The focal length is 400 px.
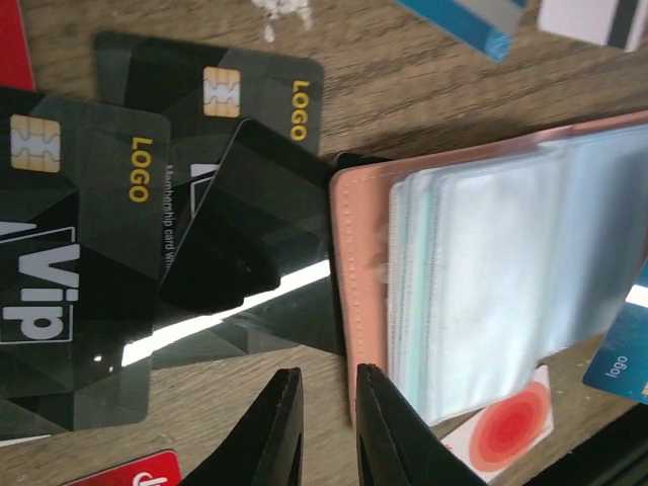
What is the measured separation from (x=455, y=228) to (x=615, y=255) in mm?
108

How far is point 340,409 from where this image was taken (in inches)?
5.79

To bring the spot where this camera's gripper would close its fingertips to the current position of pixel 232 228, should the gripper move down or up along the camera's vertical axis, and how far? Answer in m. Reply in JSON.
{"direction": "up", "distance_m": 0.040}

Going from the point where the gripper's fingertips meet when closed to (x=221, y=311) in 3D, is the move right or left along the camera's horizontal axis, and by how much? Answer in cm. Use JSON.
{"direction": "left", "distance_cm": 3.1}

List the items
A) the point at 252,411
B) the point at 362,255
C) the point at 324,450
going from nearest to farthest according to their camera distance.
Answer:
the point at 252,411 < the point at 362,255 < the point at 324,450

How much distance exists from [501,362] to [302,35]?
133 millimetres

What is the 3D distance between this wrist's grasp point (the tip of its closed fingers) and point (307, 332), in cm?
3.4

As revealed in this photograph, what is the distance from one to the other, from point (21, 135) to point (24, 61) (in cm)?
1.5

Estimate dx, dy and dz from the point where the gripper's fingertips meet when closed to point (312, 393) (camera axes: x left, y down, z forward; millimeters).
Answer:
(6, 17, 44)

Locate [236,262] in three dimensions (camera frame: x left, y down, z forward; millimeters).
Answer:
(26, 5, 111)

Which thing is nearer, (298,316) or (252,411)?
(252,411)

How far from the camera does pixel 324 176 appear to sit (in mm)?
114

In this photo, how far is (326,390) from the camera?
0.141m

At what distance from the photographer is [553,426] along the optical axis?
218 millimetres

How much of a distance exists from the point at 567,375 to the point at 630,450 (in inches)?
4.91

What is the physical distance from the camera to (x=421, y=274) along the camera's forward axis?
0.392ft

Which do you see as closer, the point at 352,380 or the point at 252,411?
the point at 252,411

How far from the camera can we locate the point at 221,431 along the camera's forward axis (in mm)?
129

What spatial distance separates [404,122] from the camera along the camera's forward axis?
12.0 centimetres

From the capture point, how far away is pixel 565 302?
17.3 centimetres

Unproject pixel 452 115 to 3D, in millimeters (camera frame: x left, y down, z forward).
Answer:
(-40, -42, 127)

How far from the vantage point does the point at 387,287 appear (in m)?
0.125

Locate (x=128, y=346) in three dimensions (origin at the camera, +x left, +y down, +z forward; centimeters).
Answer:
(5.4, 2.7, 10.6)

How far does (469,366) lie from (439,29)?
0.112 m

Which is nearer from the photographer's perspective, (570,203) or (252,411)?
(252,411)

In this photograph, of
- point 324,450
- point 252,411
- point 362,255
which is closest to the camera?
point 252,411

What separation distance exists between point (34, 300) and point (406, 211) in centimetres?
9.6
